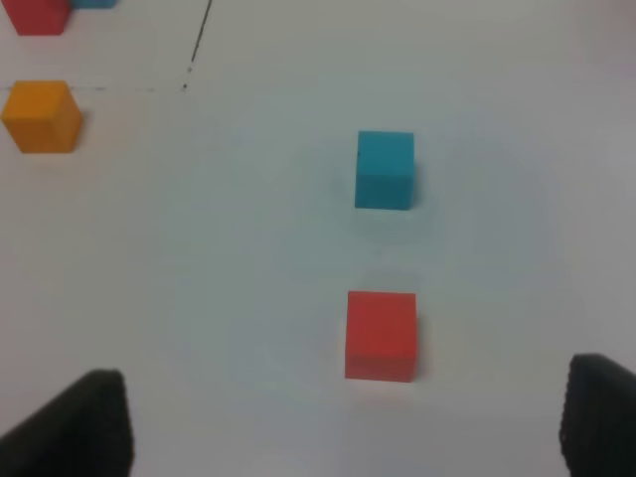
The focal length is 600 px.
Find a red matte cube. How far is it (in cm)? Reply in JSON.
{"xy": [381, 350], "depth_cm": 34.1}
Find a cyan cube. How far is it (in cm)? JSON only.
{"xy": [385, 169], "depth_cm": 41.5}
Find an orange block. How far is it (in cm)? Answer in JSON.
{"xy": [41, 114], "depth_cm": 44.6}
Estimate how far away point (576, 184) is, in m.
0.454
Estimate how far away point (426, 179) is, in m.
0.457
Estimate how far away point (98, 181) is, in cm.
45.7
